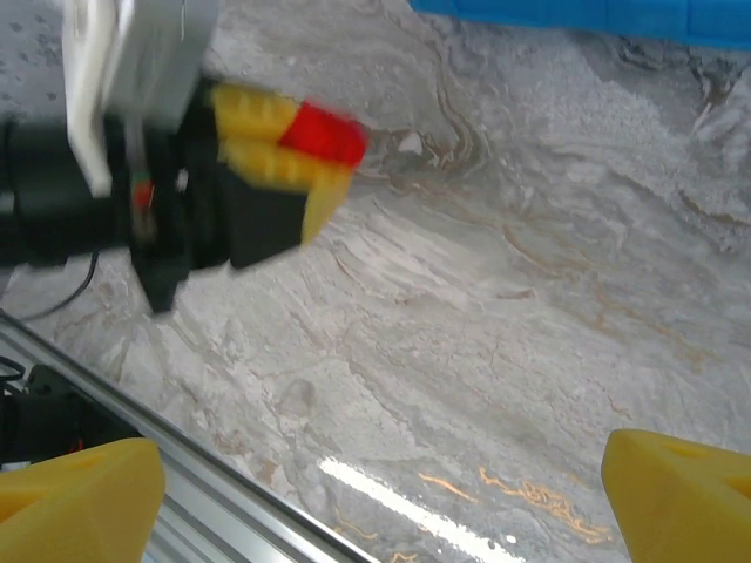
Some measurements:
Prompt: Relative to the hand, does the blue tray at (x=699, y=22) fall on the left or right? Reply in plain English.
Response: The side of the gripper that the blue tray is on is the right.

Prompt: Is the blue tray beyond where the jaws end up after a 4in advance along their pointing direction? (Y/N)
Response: Y

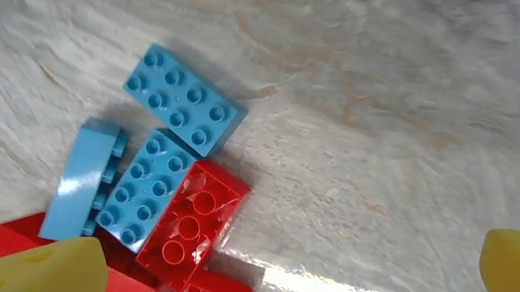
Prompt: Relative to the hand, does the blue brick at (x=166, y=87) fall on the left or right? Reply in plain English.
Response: The side of the gripper that the blue brick at (x=166, y=87) is on is the left.

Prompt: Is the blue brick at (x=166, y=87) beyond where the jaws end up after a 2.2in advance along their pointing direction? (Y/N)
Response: Y

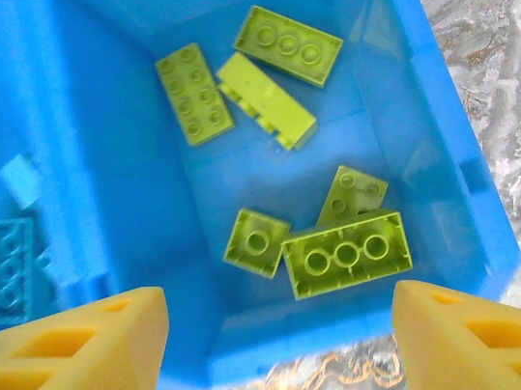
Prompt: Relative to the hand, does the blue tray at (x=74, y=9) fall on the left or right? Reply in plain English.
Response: The side of the gripper that the blue tray is on is the left.

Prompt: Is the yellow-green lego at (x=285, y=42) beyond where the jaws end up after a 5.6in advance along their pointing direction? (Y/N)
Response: Y

